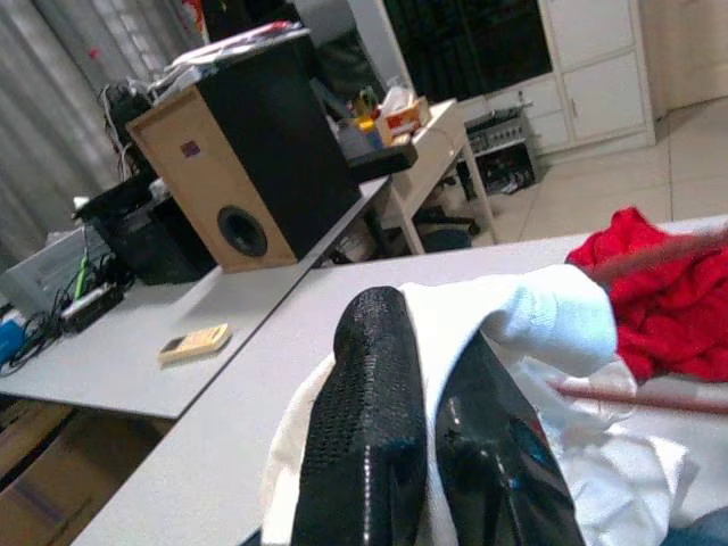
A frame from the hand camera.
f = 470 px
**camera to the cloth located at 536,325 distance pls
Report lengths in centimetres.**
Close to 8.9 cm.

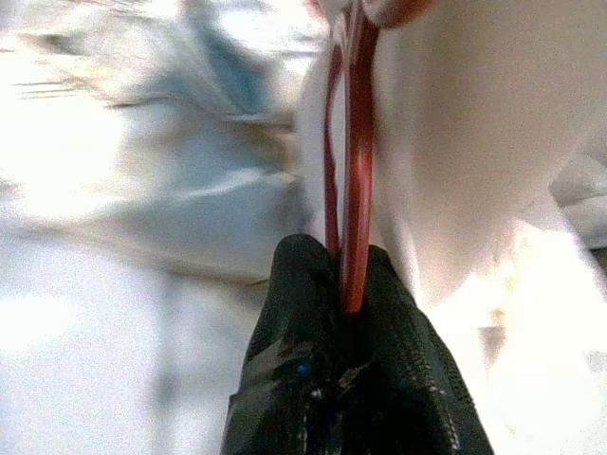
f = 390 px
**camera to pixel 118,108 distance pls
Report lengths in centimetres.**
Close to 17.9 cm.

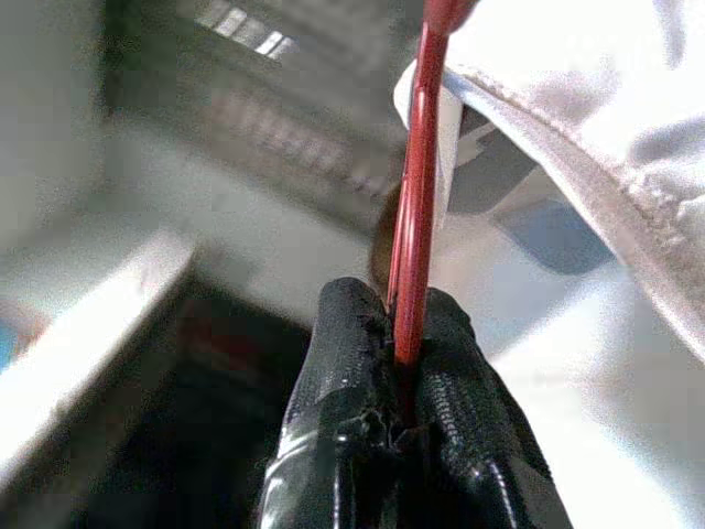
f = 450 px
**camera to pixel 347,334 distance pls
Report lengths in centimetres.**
Close to 6.7 cm.

